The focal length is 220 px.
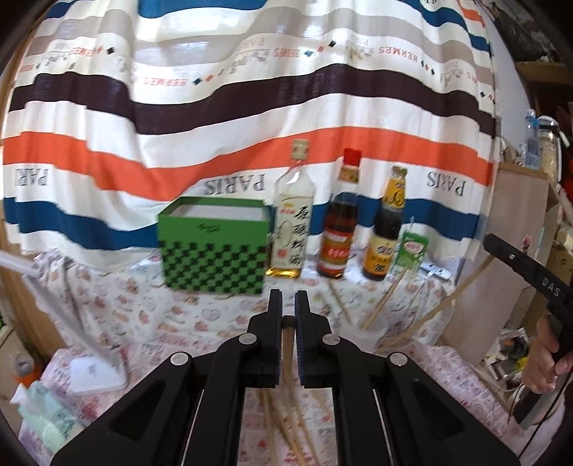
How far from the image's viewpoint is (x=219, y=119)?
29.8 centimetres

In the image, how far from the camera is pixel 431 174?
16.39 inches

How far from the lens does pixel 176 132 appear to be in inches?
12.03

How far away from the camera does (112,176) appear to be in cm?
27.5

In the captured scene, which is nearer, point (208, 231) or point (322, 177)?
point (208, 231)

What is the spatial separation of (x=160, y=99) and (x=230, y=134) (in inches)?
6.43

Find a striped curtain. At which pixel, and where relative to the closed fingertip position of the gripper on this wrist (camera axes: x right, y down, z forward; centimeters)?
(250, 107), offset (-5.7, -25.1, 18.1)

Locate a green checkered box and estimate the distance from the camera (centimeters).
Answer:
(214, 251), 32.1 centimeters

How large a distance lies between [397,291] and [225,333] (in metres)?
0.386

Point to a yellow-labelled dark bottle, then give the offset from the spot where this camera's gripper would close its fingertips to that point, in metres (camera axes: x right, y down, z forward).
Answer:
[388, 229], offset (0.204, -0.054, 0.271)

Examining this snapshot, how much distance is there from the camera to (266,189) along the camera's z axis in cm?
43.7

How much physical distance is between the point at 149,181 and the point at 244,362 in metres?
0.371

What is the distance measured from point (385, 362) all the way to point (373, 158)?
40.4cm

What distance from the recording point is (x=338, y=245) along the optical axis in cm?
40.8

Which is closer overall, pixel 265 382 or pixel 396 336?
pixel 265 382

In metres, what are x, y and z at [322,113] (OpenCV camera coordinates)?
(0.066, -0.224, 0.343)

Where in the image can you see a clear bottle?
(292, 222)

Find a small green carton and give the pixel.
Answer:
(411,251)

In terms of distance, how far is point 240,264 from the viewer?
1.104ft

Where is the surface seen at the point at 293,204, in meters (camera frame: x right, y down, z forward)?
(0.013, -0.058, 0.367)

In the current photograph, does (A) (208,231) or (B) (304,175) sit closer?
(A) (208,231)

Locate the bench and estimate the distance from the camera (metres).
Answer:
[143,315], 0.367 metres

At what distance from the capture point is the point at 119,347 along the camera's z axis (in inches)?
13.37
